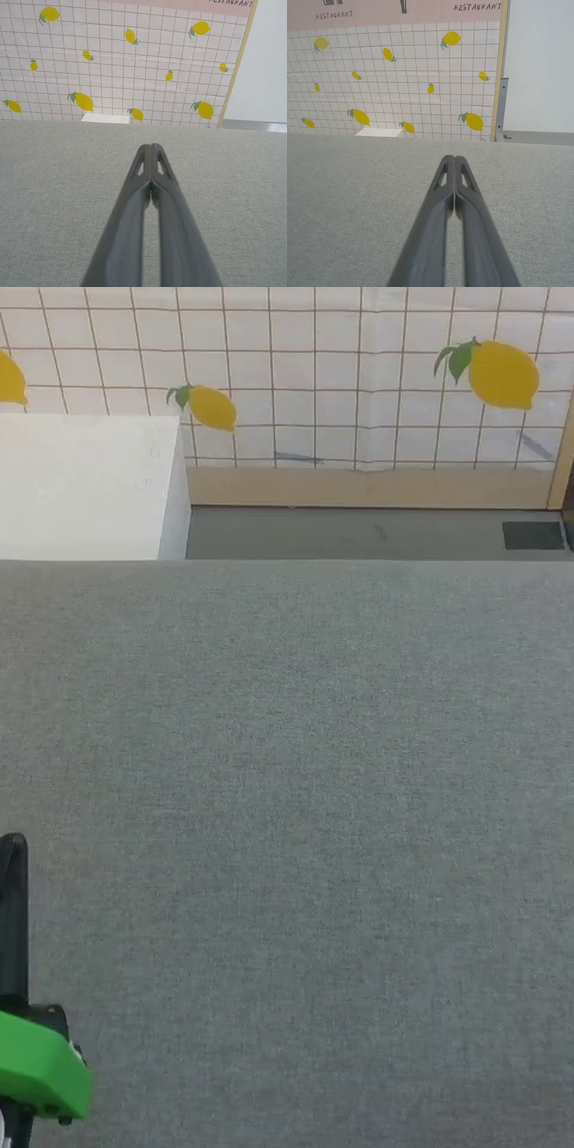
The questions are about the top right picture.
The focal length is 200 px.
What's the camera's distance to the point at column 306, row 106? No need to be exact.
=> 113 cm
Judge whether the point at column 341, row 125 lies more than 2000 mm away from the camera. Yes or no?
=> no
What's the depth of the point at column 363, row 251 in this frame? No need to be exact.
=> 23 cm
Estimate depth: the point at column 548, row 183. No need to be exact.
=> 30 cm
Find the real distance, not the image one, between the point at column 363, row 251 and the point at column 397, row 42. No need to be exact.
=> 83 cm
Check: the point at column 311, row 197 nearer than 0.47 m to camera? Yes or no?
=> yes
